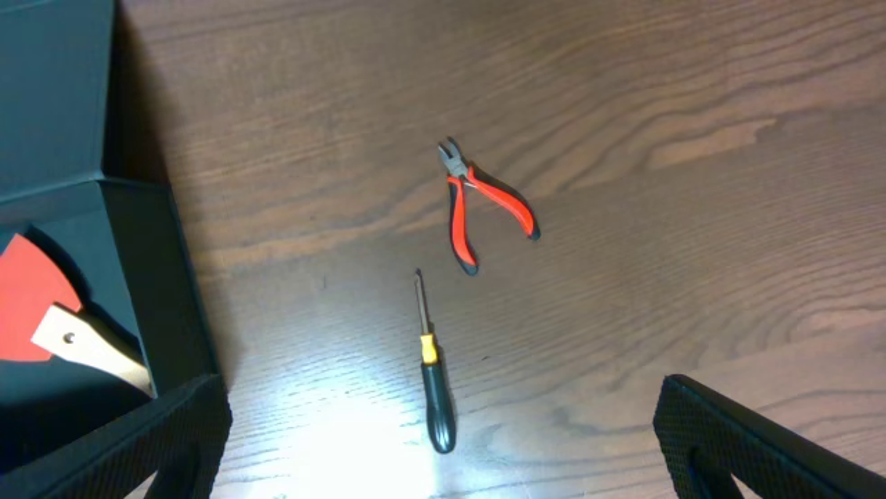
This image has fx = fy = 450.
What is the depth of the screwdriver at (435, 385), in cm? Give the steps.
Real size ≈ 14.9 cm
Endpoints: (421, 274), (445, 453)
Size in the image = √((445 − 421)² + (453 − 274)²) = 181 px
Distance = focal length × real size / size in the image = 450 × 14.9 / 181 = 37.0 cm
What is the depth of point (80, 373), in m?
0.365
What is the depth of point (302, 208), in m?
0.371
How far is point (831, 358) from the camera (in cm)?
39.7
